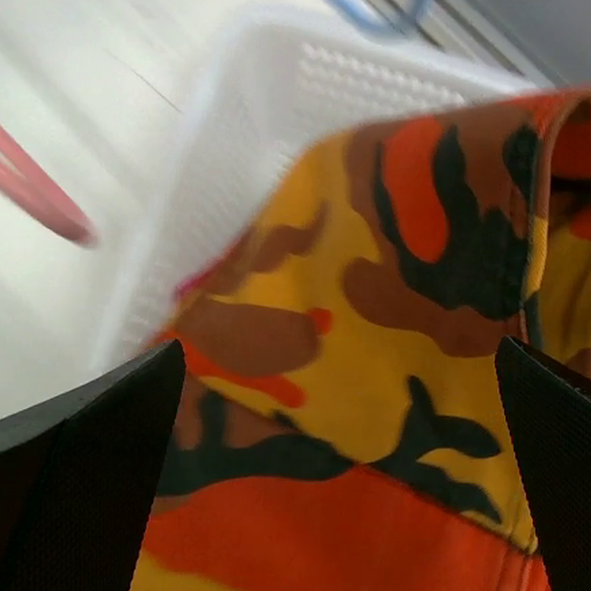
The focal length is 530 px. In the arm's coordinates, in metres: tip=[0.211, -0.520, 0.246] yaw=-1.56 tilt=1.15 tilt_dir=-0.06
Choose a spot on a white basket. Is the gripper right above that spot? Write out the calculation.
White basket: at (313, 80)
Going straight down, the gripper lands at: (308, 382)
Error right in the picture: about 0.007 m
Error up in the picture: about 0.209 m
Picture right, in the arm's axes = (cos(yaw), sin(yaw)) = (cos(-1.56), sin(-1.56)) = (0.011, -1.000)
Picture up, in the arm's axes = (-sin(yaw), cos(yaw)) = (1.000, 0.011)
Move = error right * picture right + error up * picture up = 0.007 * (0.011, -1.000) + 0.209 * (1.000, 0.011) = (0.209, -0.005) m
New position = tip + move = (0.211, -0.520) + (0.209, -0.005) = (0.420, -0.525) m
Distance to move = sqrt(0.209^2 + (-0.005)^2) = 0.209 m
Lined up (within 0.02 m)? 0.209 >= 0.02, so no
